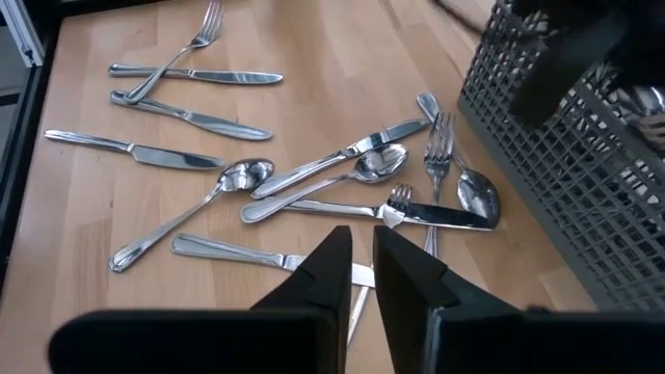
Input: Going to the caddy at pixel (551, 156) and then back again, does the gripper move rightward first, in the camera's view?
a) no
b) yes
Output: b
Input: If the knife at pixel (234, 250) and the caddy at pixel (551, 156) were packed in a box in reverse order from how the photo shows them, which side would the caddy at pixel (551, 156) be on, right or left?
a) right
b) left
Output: b
